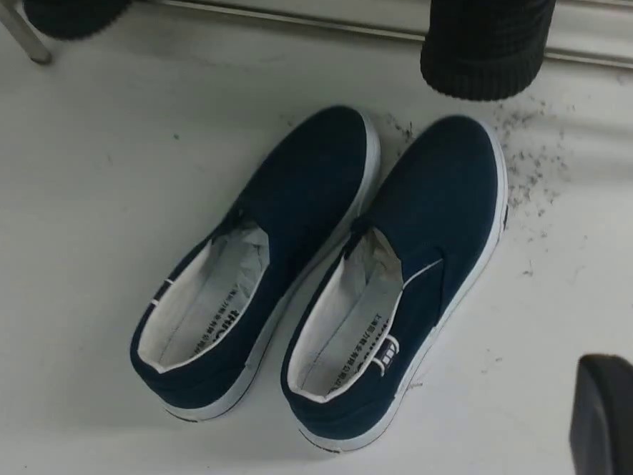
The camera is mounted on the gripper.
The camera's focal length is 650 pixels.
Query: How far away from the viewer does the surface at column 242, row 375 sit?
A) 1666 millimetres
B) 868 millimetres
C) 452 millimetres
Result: C) 452 millimetres
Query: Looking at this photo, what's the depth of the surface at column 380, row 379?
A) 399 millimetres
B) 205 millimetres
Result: A) 399 millimetres
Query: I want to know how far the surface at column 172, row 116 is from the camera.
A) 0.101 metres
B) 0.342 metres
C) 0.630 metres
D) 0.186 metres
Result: C) 0.630 metres
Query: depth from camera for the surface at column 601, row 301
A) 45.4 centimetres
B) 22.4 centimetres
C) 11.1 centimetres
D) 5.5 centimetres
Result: A) 45.4 centimetres
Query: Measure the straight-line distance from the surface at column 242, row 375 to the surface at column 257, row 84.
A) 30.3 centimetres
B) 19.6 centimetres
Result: A) 30.3 centimetres
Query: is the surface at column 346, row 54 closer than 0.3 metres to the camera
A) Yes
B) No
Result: B) No
